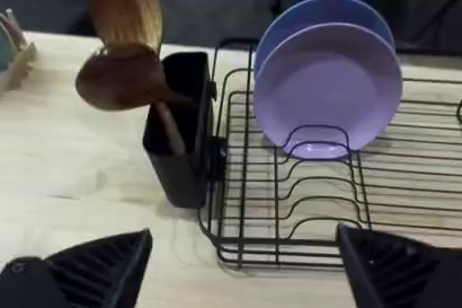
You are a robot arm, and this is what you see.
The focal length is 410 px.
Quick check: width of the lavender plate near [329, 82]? approximately 6.7 inches
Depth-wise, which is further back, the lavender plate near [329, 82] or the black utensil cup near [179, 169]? the lavender plate
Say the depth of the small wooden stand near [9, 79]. approximately 23.9 inches
